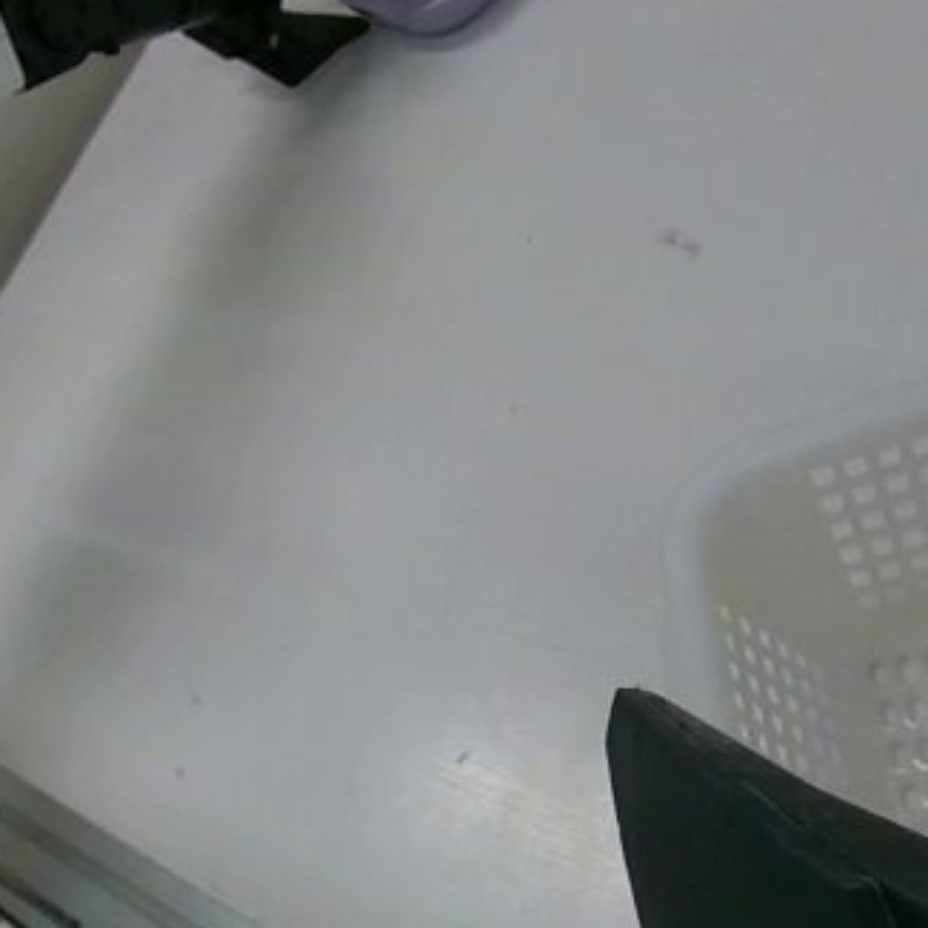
the perforated bin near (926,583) left/right of gripper:
right
